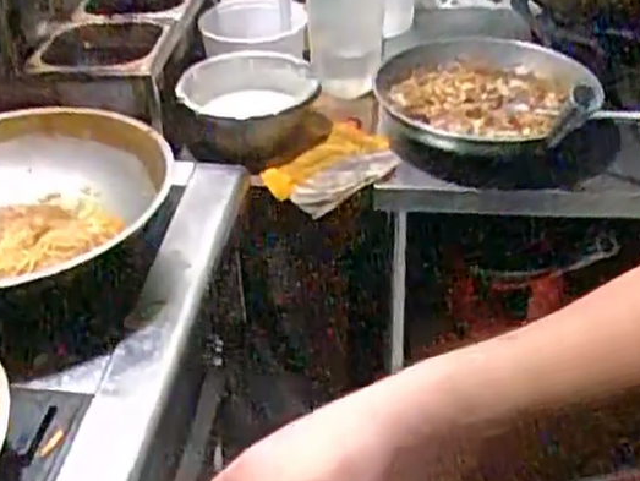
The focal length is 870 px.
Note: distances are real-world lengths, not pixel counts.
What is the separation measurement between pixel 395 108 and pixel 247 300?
324mm

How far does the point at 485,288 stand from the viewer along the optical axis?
1.20 m

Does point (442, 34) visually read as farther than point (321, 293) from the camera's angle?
Yes

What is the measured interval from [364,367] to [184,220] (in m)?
0.34

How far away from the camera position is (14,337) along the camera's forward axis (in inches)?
30.81

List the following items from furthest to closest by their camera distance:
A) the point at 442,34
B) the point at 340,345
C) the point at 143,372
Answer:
the point at 442,34 → the point at 340,345 → the point at 143,372

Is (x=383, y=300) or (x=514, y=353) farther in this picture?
(x=383, y=300)

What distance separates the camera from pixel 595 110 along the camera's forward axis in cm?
104.6

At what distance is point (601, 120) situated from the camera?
1.05 metres

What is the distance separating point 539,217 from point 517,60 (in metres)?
0.27

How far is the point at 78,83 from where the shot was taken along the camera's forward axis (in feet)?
3.52

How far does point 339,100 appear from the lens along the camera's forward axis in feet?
4.33

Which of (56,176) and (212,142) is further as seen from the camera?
(212,142)

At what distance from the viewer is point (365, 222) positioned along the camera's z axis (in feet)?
3.70

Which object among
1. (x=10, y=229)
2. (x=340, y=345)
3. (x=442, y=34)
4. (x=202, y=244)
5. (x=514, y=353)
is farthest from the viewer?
(x=442, y=34)

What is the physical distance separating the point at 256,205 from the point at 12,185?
0.30 m

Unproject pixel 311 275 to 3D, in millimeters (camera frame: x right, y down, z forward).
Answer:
(-12, 48, 1166)

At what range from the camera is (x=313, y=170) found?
3.677 ft

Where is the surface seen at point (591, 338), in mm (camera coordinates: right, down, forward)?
(117, 42, 379)

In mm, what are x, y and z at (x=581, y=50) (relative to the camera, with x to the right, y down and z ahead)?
(378, -274, 1269)

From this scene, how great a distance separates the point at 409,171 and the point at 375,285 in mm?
160

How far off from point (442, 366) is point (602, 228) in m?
0.86

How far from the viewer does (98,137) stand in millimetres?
979
